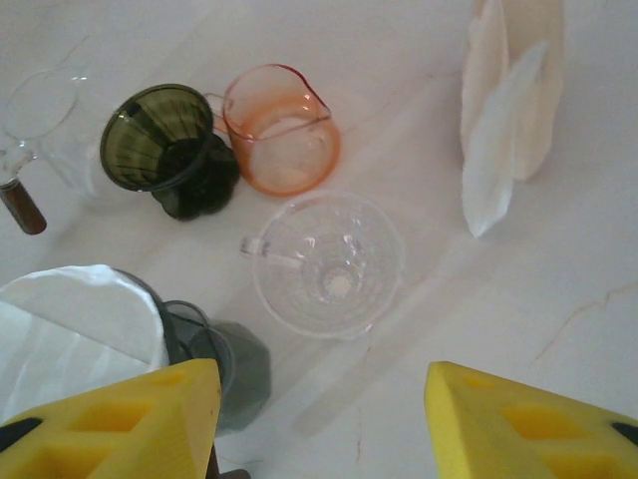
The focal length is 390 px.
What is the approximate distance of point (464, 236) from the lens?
338 mm

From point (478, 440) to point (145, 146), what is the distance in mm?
357

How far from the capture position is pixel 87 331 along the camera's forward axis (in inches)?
8.19

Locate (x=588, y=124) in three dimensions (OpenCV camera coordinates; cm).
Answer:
(24.5, -10.4, 35.0)

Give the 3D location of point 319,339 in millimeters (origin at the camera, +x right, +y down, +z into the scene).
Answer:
(2, 85, 333)

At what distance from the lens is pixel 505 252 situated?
32.7 centimetres

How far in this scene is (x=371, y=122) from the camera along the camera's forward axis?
0.392 meters

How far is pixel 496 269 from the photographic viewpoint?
0.324m

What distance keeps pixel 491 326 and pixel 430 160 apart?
158mm

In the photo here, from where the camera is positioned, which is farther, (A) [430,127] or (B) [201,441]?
(A) [430,127]

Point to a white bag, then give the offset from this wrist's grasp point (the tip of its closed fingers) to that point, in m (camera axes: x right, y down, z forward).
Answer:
[513,90], offset (0.131, -0.134, 0.167)

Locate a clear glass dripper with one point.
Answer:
(327, 261)

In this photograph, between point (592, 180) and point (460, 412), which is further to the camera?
point (592, 180)

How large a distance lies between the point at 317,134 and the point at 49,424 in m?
0.363

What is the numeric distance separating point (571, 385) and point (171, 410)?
317 millimetres

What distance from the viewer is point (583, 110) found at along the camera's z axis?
1.165 ft

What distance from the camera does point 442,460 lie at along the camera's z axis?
8.3cm

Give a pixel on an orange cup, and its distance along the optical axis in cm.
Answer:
[284,130], 40.9 cm

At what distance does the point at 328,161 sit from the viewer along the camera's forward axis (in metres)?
0.384

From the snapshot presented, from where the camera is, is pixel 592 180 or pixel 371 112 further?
pixel 371 112

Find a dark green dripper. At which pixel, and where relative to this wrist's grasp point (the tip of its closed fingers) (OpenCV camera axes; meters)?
(159, 135), offset (-0.146, -0.129, 0.264)
